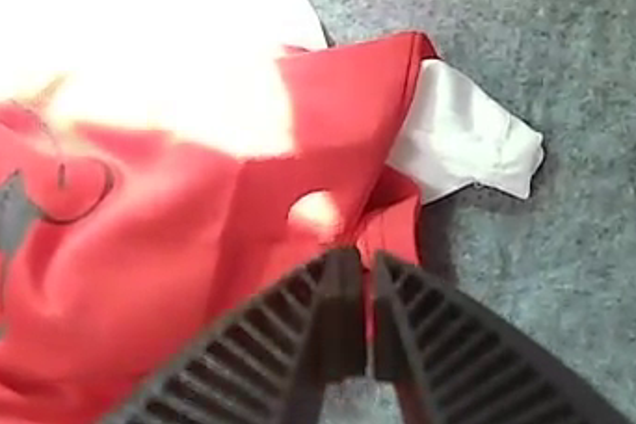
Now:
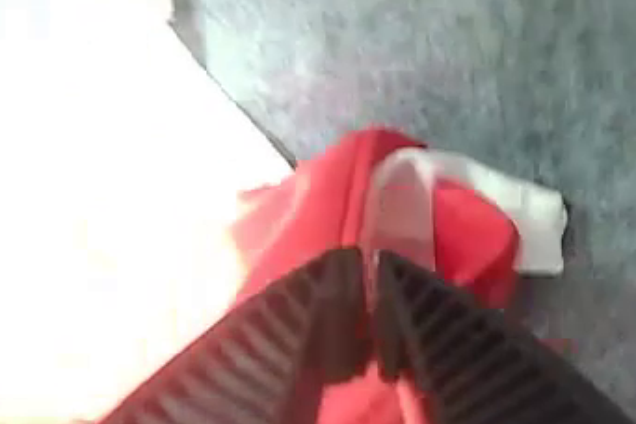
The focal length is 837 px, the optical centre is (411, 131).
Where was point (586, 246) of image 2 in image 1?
[552, 181]
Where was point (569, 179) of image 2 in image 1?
[554, 122]
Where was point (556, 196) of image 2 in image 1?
[538, 136]
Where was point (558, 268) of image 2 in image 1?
[524, 195]
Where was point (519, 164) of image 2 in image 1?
[517, 99]
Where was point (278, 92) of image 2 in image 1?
out of view
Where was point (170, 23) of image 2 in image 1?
out of view
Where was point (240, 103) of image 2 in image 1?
out of view
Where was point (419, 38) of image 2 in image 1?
out of view
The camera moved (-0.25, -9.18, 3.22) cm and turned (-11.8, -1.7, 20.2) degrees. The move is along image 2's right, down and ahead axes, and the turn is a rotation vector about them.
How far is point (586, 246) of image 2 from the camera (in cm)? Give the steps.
Match in image 1: (552, 181)
Lens distortion: small
Without the rotation = (552, 181) rotated by (11.8, 1.7, -20.2) degrees = (558, -47)
Parallax in y = -47 - 246 = -293 px
Pixels from centre = -47 - 131 = -178 px
Depth = (focal length * move down - pixels from centre * move ahead) / parallax = (837 * (-9.18) - (-178) * 3.22) / (-293) = (-7683.66 - (-573.16)) / (-293) = -7110.5 / (-293) = 24.3 cm
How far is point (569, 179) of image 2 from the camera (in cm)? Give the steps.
Match in image 1: (554, 122)
Lens distortion: small
Without the rotation = (554, 122) rotated by (11.8, 1.7, -20.2) degrees = (541, -106)
Parallax in y = -106 - 179 = -285 px
Pixels from centre = -106 - 131 = -237 px
Depth = (focal length * move down - pixels from centre * move ahead) / parallax = (837 * (-9.18) - (-237) * 3.22) / (-285) = (-7683.66 - (-763.14)) / (-285) = -6920.52 / (-285) = 24.3 cm
